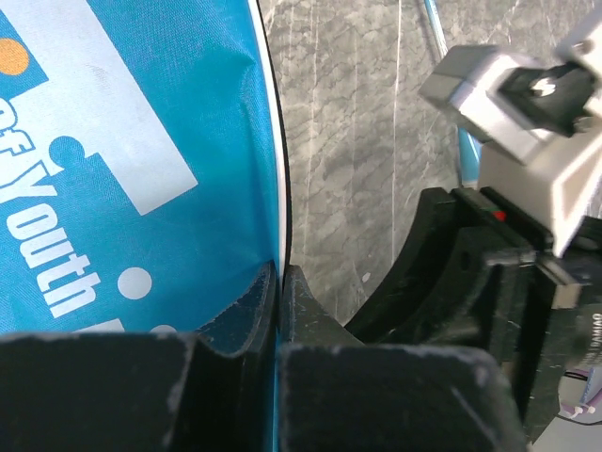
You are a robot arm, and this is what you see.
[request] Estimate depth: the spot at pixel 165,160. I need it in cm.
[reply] 14.3 centimeters
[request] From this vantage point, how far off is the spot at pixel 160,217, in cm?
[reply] 14.4 centimeters
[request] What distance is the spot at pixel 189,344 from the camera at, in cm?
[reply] 3.5 centimeters
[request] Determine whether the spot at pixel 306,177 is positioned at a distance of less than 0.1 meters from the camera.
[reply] No
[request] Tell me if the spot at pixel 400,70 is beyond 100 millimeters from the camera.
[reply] Yes
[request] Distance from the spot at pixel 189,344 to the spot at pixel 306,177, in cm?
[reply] 20.3 centimeters
